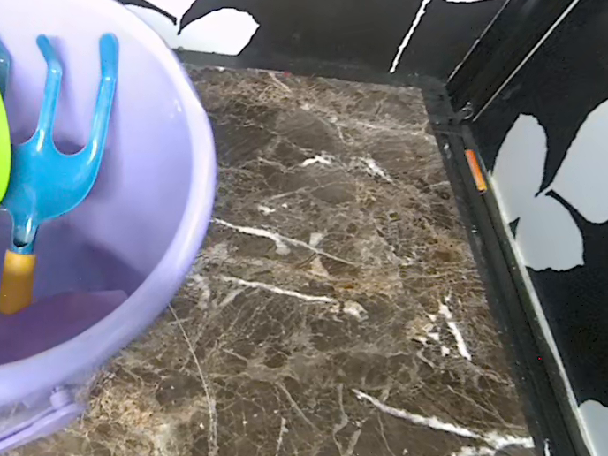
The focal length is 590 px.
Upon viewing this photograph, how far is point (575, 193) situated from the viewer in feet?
1.85

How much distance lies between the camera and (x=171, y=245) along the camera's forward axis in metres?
0.22

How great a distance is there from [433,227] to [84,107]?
1.024ft

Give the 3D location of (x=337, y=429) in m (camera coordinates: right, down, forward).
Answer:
(0.015, 0.119, 0.411)

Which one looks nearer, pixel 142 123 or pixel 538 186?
pixel 142 123

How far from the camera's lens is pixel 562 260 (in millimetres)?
573

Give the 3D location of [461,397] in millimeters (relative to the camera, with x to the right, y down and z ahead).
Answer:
(95, 104, 457)

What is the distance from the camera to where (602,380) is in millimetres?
533

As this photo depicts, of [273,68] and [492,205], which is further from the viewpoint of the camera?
[492,205]

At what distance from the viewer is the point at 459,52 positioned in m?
0.64

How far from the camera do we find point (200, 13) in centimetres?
53.5

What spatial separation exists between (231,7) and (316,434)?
0.34 meters

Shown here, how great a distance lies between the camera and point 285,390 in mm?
410

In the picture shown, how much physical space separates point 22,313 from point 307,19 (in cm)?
38.4

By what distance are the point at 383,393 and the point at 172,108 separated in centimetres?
24.8

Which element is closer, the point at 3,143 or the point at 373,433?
the point at 3,143

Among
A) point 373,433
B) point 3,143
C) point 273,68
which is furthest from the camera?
point 273,68

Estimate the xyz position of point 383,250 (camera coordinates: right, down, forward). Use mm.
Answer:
(53, 15, 497)

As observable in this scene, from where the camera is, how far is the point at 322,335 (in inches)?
17.31

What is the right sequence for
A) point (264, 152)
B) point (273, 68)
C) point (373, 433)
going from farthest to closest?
point (273, 68)
point (264, 152)
point (373, 433)

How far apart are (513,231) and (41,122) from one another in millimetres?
456

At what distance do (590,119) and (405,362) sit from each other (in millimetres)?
244

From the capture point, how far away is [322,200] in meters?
0.50
